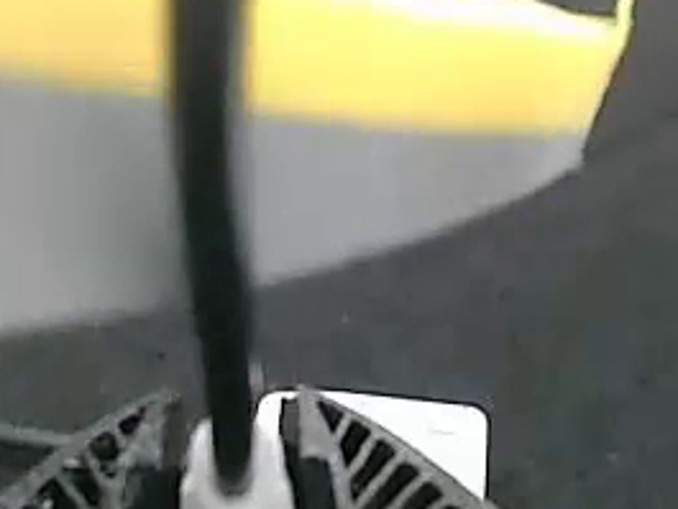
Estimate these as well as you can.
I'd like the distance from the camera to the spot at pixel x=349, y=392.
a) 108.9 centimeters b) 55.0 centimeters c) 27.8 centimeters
c)
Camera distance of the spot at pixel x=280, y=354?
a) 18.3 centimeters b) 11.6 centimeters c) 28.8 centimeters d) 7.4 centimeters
c)
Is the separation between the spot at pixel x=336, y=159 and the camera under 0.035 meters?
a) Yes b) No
b)
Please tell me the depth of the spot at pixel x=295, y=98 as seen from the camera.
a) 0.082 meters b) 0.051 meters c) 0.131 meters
a)
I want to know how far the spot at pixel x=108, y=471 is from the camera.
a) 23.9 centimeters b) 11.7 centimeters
b)
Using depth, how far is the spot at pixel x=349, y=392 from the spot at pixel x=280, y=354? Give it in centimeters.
2.1 centimeters
